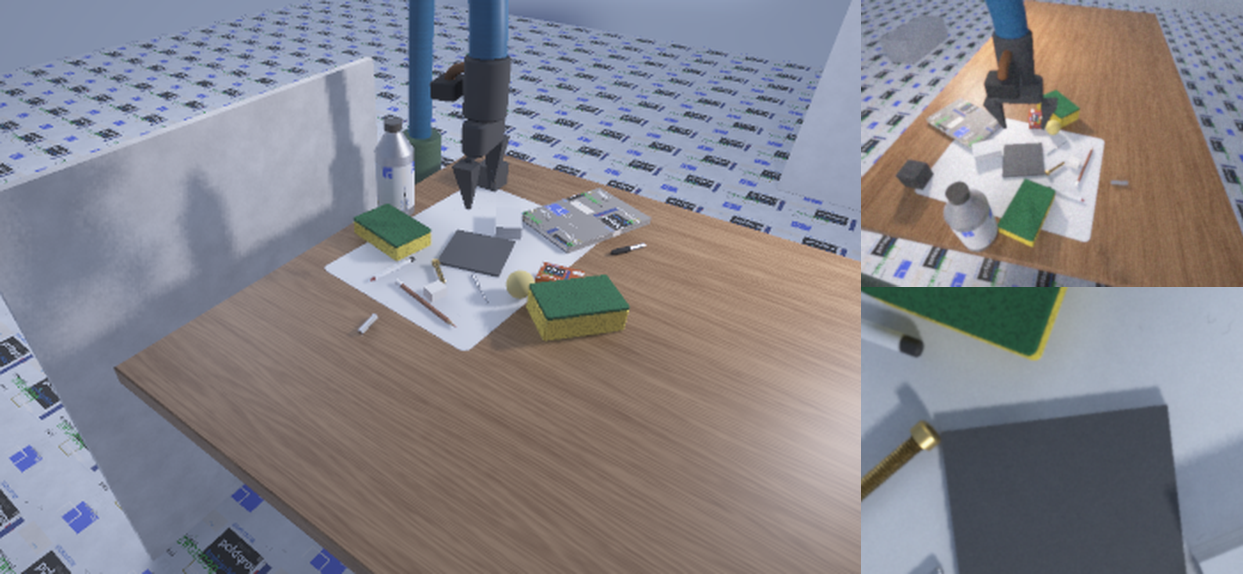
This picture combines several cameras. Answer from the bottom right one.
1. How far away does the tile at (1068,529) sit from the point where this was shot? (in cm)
Approximately 23.0 cm.
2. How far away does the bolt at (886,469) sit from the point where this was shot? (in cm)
Approximately 22.8 cm.
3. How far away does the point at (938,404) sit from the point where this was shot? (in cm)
Approximately 23.5 cm.
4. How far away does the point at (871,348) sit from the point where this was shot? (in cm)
Approximately 23.5 cm.
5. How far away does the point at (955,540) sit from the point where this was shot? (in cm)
Approximately 23.3 cm.
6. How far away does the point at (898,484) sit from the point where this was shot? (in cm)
Approximately 23.8 cm.
